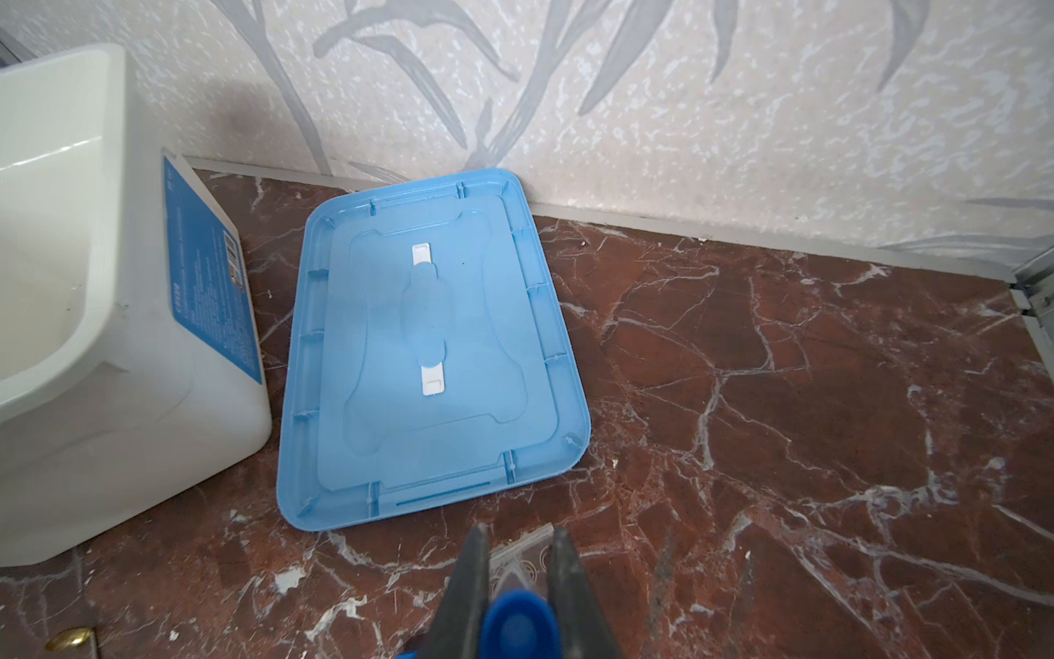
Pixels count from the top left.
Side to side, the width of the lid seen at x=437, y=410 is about 25.0 cm.
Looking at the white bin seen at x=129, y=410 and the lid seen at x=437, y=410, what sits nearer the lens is the white bin.
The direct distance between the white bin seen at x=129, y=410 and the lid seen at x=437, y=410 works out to 18.4 cm.
